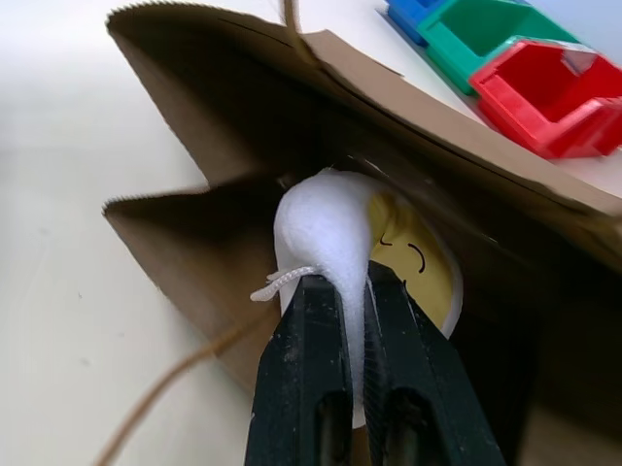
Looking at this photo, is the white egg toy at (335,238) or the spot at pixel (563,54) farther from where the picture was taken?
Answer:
The spot at pixel (563,54) is deeper.
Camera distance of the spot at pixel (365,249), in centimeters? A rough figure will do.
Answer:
About 9 centimeters.
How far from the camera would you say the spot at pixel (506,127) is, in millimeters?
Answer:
Somewhere near 385 millimeters.
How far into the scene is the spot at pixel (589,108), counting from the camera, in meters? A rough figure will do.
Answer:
Around 0.34 meters.
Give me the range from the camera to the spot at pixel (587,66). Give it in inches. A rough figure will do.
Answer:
The depth is 18 inches.
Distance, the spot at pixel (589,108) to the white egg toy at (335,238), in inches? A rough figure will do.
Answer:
They're about 15 inches apart.
